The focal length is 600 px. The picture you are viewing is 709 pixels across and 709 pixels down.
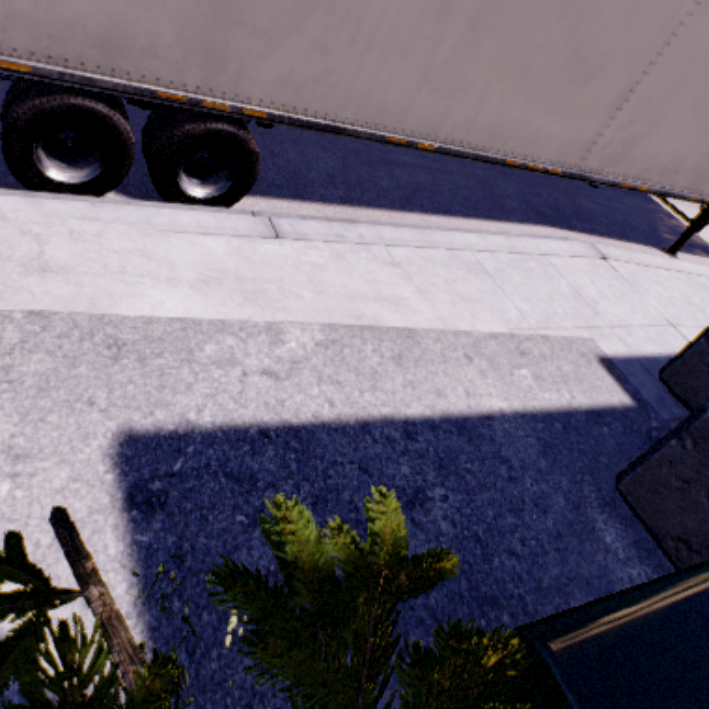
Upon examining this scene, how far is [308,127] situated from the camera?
5620 mm

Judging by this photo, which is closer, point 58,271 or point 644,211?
point 58,271

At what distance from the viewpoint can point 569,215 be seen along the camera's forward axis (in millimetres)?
10127

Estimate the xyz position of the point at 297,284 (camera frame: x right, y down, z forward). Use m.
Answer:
(-0.49, -0.60, 4.95)

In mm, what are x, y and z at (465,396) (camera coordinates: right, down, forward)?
(849, 297, 4833)

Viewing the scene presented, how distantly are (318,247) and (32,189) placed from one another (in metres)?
2.67

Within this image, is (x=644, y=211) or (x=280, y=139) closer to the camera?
(x=280, y=139)

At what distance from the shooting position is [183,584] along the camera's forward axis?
9.16 feet

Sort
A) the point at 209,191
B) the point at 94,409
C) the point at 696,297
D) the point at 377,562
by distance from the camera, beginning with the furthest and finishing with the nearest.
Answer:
the point at 696,297, the point at 209,191, the point at 94,409, the point at 377,562

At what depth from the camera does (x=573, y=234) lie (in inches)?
373

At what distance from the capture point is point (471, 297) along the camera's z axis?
628 cm

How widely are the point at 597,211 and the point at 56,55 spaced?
9.70 meters

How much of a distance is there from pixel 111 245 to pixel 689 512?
14.2ft

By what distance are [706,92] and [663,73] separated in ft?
3.35

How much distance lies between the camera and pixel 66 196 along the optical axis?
5104mm

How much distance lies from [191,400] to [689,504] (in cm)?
329

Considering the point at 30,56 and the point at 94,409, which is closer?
the point at 94,409

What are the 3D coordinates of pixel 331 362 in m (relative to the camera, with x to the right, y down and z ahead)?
(-0.18, 0.04, 4.32)

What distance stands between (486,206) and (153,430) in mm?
6841

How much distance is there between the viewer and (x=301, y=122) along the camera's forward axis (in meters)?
5.53

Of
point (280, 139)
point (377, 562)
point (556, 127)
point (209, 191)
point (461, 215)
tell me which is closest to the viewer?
point (377, 562)

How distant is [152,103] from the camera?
5189 millimetres

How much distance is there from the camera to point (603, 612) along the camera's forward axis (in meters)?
2.34
